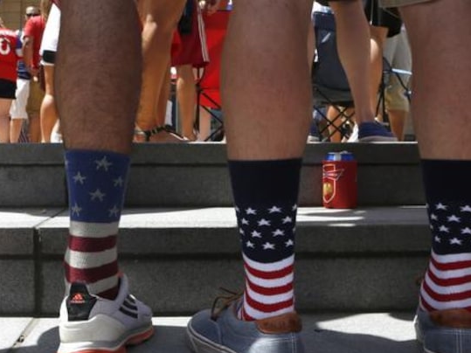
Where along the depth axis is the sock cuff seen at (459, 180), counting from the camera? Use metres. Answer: About 1.487 m.
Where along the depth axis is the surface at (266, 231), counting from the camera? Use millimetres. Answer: About 1464 mm.
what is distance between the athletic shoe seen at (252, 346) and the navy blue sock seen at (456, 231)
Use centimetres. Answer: I get 33.8 cm.
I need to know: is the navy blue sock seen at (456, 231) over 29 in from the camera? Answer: Yes.
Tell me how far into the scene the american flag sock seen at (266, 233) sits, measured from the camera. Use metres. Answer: 1.464 m, roughly.
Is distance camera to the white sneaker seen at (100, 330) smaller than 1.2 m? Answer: No.
